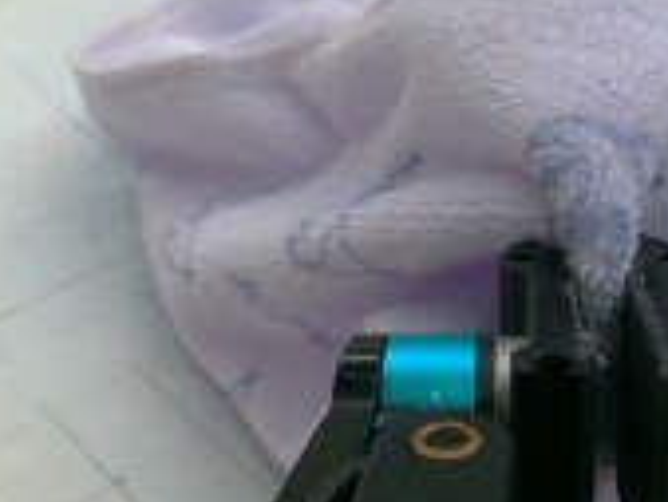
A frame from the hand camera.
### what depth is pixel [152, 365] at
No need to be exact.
Its depth is about 20 cm.

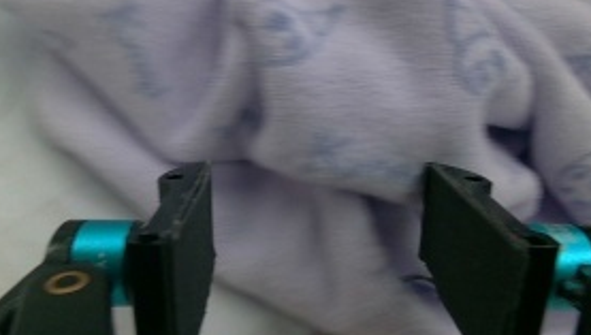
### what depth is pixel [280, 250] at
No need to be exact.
Its depth is about 11 cm.

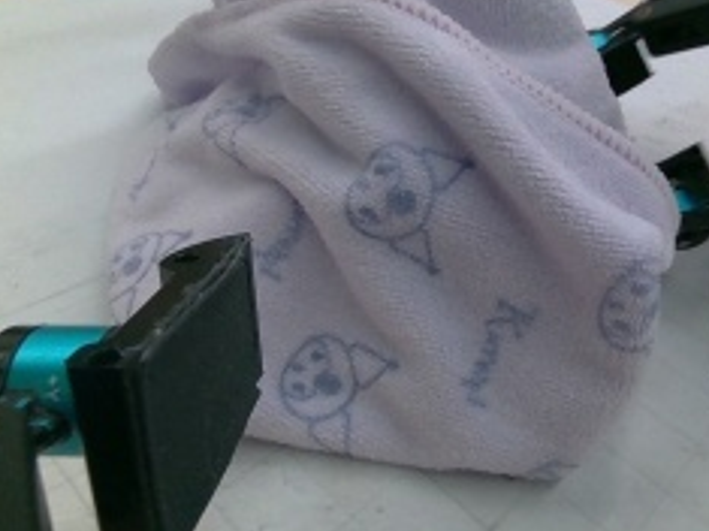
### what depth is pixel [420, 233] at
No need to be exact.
Its depth is about 14 cm.

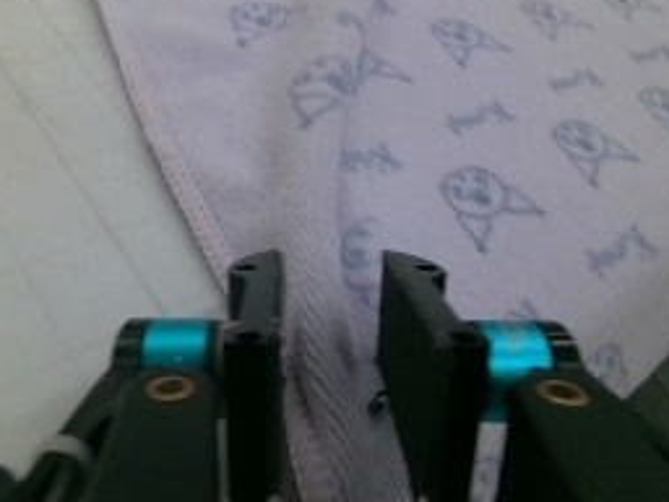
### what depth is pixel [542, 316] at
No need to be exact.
Its depth is about 13 cm.

